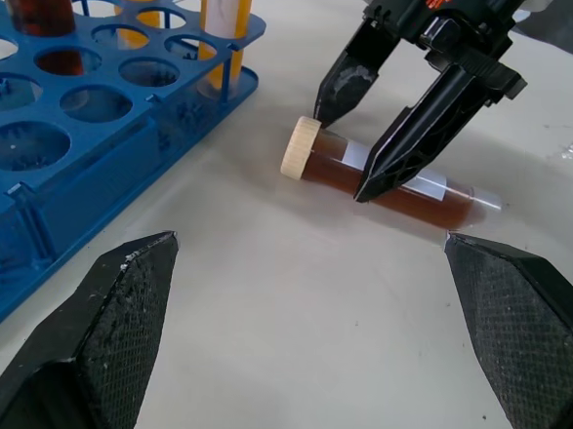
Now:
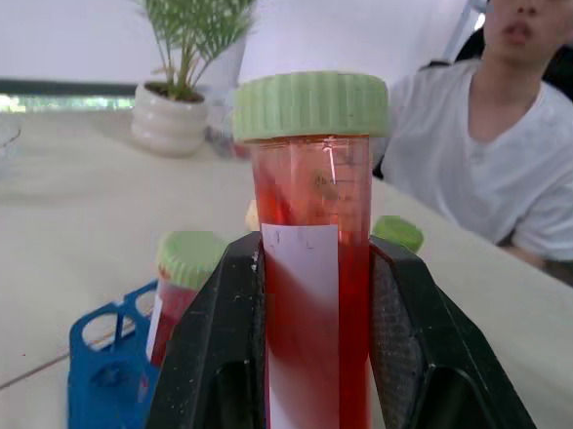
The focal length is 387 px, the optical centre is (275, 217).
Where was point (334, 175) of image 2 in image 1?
moved
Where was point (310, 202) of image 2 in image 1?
moved
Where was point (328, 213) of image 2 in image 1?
moved
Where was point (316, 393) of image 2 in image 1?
moved
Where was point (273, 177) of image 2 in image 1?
moved
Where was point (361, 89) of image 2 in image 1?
moved
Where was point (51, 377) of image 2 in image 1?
out of view
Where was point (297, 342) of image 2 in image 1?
moved
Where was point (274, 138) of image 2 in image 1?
moved
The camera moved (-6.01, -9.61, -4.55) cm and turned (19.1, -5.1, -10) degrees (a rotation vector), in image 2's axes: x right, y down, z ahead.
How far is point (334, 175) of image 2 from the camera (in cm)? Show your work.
Same point in image 1: it moved, so can't triangulate
Depth by eye ≈ 7.8 cm
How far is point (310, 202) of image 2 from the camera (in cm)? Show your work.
Same point in image 1: it moved, so can't triangulate
Depth by eye ≈ 7.8 cm
